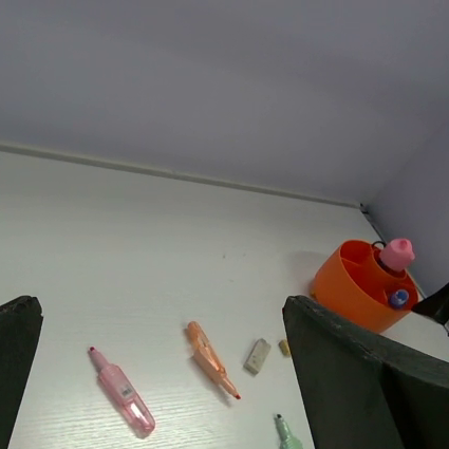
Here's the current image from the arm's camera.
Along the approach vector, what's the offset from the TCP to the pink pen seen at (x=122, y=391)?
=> 9.4 cm
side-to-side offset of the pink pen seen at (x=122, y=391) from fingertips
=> left by 5.5 cm
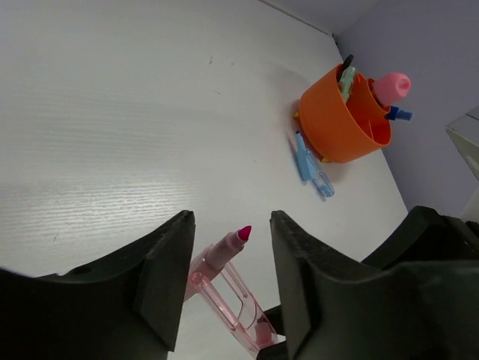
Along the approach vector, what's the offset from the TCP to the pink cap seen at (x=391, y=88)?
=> 28.0 cm
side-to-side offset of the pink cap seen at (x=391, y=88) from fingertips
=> right by 21.8 cm
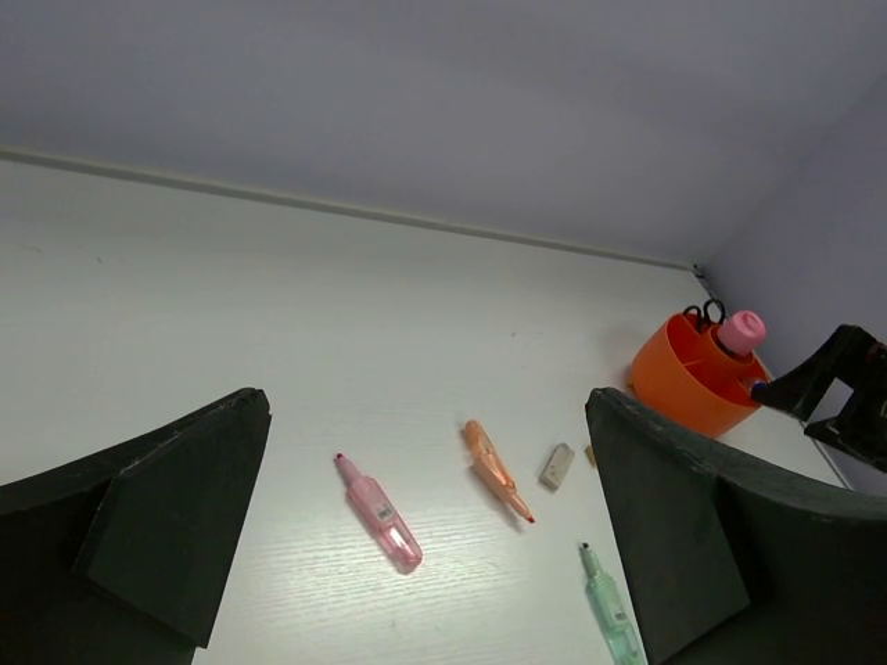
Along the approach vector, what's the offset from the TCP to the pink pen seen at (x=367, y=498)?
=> 10.6 cm
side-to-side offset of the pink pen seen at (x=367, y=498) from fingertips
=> left by 6.2 cm
